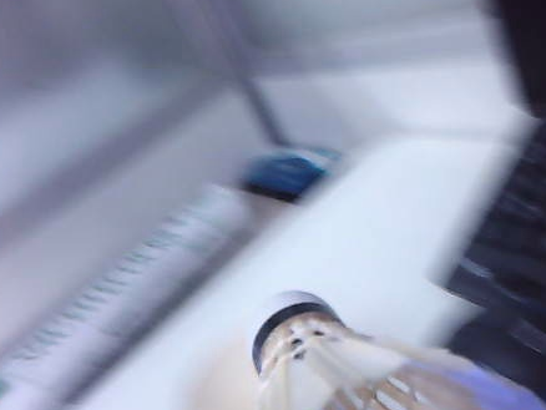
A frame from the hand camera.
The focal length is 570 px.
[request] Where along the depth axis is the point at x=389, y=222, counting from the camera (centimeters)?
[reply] 45.9 cm
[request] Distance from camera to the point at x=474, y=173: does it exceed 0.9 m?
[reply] no
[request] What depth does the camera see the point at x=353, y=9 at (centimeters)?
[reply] 54.6 cm
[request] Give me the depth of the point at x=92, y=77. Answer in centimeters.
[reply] 63.6 cm
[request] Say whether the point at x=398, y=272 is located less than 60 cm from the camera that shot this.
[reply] yes
